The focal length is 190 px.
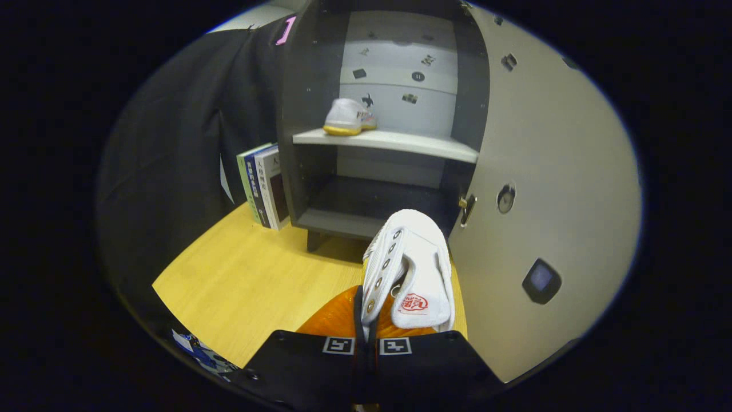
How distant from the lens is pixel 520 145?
0.145 metres

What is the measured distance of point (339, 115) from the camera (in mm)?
250

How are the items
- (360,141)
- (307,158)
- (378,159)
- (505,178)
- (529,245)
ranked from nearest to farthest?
(529,245), (505,178), (360,141), (307,158), (378,159)

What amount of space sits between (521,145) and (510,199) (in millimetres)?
75

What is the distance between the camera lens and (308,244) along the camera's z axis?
461mm

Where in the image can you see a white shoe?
[409,269]

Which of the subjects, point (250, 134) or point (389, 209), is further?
point (250, 134)

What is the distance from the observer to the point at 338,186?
20.01 inches

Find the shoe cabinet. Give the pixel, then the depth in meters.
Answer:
(303,114), 0.303 meters

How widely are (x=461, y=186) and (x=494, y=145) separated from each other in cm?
15.5

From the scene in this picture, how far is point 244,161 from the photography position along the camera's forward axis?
0.390 metres

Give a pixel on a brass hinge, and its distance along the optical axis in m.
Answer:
(466, 207), 0.291 m

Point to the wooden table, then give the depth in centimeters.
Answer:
(246, 280), 35.4 centimeters

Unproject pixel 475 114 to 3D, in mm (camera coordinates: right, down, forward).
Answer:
(214, -231, 287)

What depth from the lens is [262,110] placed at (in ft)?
1.685

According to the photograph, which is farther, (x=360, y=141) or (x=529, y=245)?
(x=360, y=141)

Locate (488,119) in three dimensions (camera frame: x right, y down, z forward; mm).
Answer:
(180, -166, 210)

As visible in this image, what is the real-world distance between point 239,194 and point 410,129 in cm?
83.7

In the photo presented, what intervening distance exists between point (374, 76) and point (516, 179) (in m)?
0.494

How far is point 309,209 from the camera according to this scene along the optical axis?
0.412m

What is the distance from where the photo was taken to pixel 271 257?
0.433 meters
